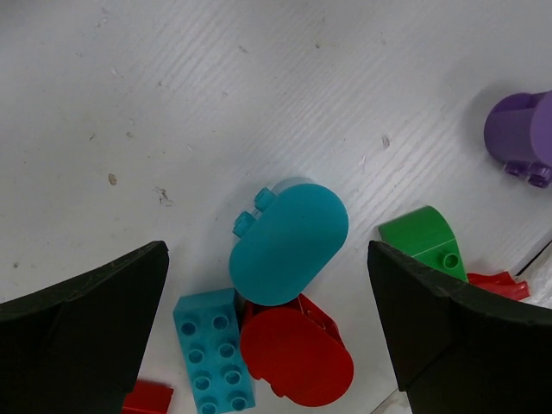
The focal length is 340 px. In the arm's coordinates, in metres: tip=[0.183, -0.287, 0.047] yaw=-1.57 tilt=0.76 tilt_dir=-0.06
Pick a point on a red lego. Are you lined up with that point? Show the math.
Red lego: at (291, 347)
Spot straight below the gripper: (265, 247)
Gap right in the picture ≈ 0.013 m
Gap up in the picture ≈ -0.051 m
Picture right, in the arm's axes = (cos(yaw), sin(yaw)) = (cos(-1.57), sin(-1.57)) = (0.001, -1.000)
Picture up, in the arm's axes = (-sin(yaw), cos(yaw)) = (1.000, 0.001)
Move = gap right × picture right + gap up × picture up = 0.013 × (0.001, -1.000) + (-0.051) × (1.000, 0.001) = (-0.051, -0.013) m
Target = tip + move = (0.183, -0.287) + (-0.051, -0.013) = (0.132, -0.300) m
Length of the move = √((-0.051)² + (-0.013)²) = 0.053 m
Lined up (within 0.02 m)? 0.053 ≥ 0.02, so no
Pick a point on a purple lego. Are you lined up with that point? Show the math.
Purple lego: at (518, 125)
Spot straight below the gripper: (265, 247)
Gap right in the picture ≈ 0.122 m
Gap up in the picture ≈ 0.055 m
Picture right, in the arm's axes = (cos(yaw), sin(yaw)) = (cos(-1.57), sin(-1.57)) = (0.001, -1.000)
Picture up, in the arm's axes = (-sin(yaw), cos(yaw)) = (1.000, 0.001)
Move = gap right × picture right + gap up × picture up = 0.122 × (0.001, -1.000) + 0.055 × (1.000, 0.001) = (0.055, -0.122) m
Target = tip + move = (0.183, -0.287) + (0.055, -0.122) = (0.238, -0.409) m
Length of the move = √(0.055² + (-0.122)²) = 0.134 m
Lined up (within 0.02 m)? 0.134 ≥ 0.02, so no
